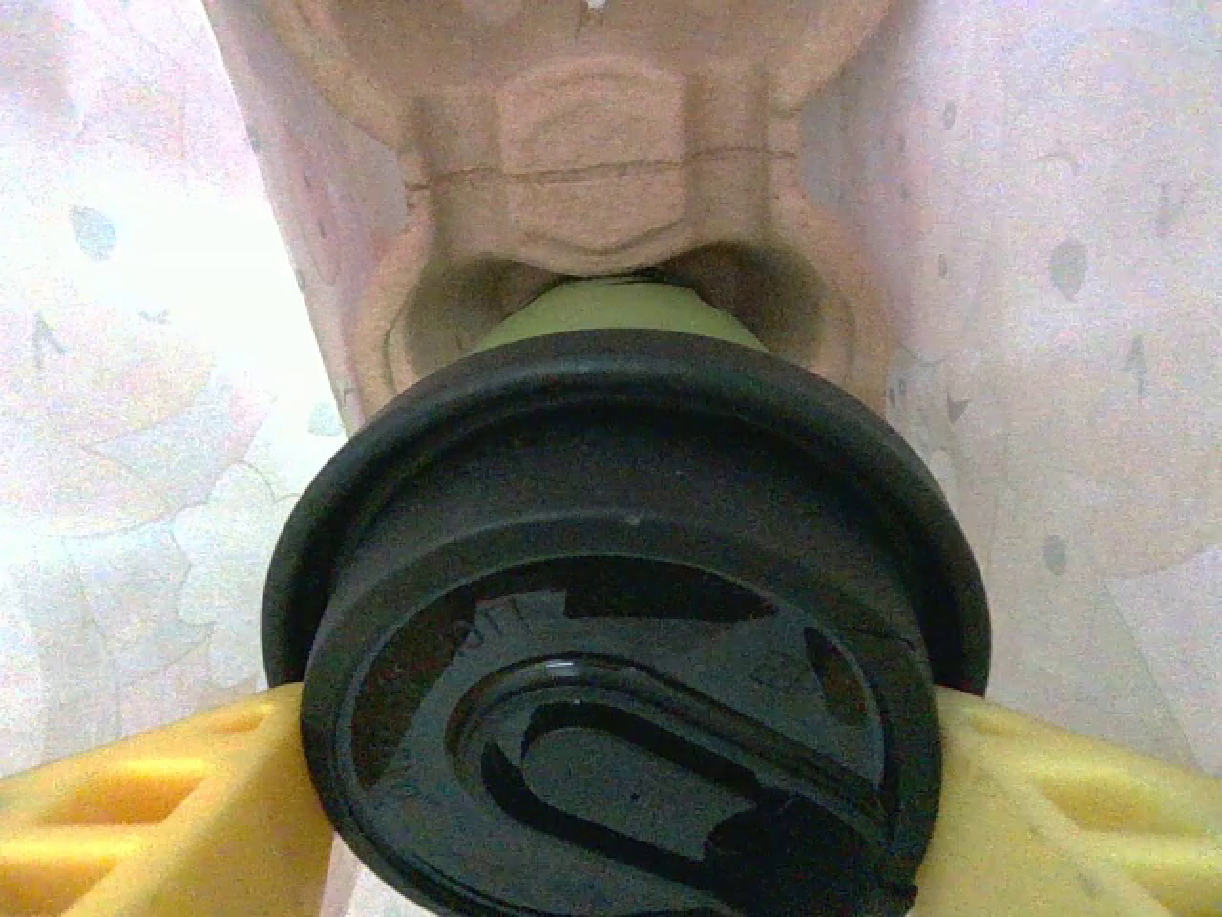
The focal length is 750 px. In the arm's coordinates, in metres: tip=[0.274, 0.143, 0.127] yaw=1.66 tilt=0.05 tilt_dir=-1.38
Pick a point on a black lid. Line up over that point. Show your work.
Black lid: at (621, 650)
Going straight down, the gripper lands at: (618, 726)
Gap right in the picture ~ 0.001 m
Gap up in the picture ~ 0.024 m
Picture right, in the arm's axes = (cos(yaw), sin(yaw)) = (cos(1.66), sin(1.66)) = (-0.089, 0.996)
Picture up, in the arm's axes = (-sin(yaw), cos(yaw)) = (-0.996, -0.089)
Move = gap right * picture right + gap up * picture up = 0.001 * (-0.089, 0.996) + 0.024 * (-0.996, -0.089) = (-0.024, -0.001) m
Goal = tip + move = (0.274, 0.143) + (-0.024, -0.001) = (0.250, 0.142) m
Length of the move = sqrt((-0.024)**2 + (-0.001)**2) = 0.024 m
Already lined up (within 0.02 m)? 0.024 >= 0.02, so no
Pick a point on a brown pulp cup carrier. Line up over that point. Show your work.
Brown pulp cup carrier: at (592, 153)
Going straight down, the gripper lands at: (618, 726)
Gap right in the picture ~ -0.009 m
Gap up in the picture ~ 0.061 m
Picture right, in the arm's axes = (cos(yaw), sin(yaw)) = (cos(1.66), sin(1.66)) = (-0.089, 0.996)
Picture up, in the arm's axes = (-sin(yaw), cos(yaw)) = (-0.996, -0.089)
Move = gap right * picture right + gap up * picture up = -0.009 * (-0.089, 0.996) + 0.061 * (-0.996, -0.089) = (-0.060, -0.014) m
Goal = tip + move = (0.274, 0.143) + (-0.060, -0.014) = (0.214, 0.129) m
Length of the move = sqrt((-0.060)**2 + (-0.014)**2) = 0.062 m
Already lined up (within 0.02 m)? 0.062 >= 0.02, so no
